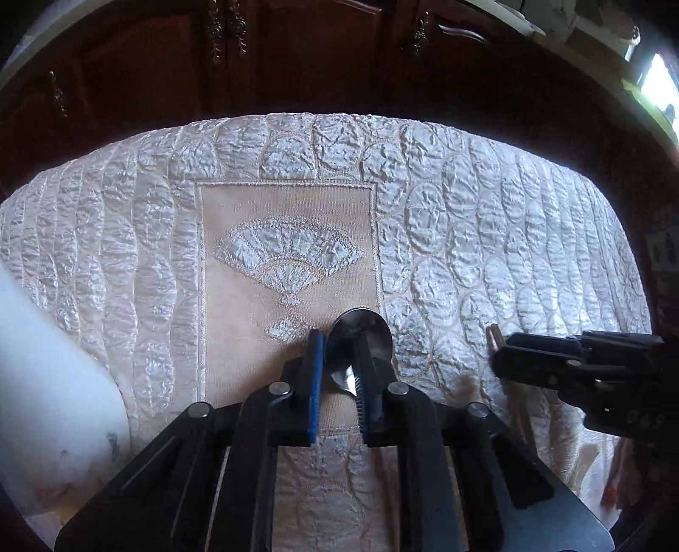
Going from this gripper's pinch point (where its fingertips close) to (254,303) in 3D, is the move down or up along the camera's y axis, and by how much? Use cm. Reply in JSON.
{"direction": "up", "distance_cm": 2.1}

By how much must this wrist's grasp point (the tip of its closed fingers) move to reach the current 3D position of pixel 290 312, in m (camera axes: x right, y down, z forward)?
(-0.024, -0.017, 0.003)

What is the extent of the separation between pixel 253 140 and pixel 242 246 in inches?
2.48

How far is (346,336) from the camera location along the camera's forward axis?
0.119 metres

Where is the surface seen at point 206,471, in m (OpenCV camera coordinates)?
(-0.035, 0.051, 0.049)

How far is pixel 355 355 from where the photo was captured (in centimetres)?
10.6

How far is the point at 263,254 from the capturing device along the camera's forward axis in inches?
5.56

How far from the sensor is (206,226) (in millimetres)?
136

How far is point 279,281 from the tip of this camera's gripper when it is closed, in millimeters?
46

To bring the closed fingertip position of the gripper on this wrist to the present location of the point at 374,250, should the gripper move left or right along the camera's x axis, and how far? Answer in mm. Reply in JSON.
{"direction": "right", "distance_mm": 23}

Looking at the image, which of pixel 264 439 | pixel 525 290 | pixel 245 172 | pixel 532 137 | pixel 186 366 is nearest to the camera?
pixel 264 439

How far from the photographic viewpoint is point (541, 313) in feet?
0.510

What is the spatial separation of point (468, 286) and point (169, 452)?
0.572 ft

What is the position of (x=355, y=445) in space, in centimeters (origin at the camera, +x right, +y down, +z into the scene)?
(0.9, 8.1, 10.8)

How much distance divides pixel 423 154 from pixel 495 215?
7.1 cm

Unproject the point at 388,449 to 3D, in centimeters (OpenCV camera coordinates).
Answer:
(2.5, 8.5, 10.7)

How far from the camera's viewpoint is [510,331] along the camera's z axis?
14.6cm

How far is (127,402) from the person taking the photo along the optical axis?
9.5cm

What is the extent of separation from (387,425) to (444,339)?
85 millimetres

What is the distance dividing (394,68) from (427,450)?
0.694 meters

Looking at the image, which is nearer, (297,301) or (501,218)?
(297,301)

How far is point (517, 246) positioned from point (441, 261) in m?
0.076

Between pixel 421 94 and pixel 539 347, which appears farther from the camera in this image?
pixel 421 94

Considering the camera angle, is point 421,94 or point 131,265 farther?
point 421,94

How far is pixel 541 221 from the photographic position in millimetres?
171

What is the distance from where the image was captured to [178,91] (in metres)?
0.377

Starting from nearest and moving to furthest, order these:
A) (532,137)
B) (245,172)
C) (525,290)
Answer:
(245,172)
(525,290)
(532,137)
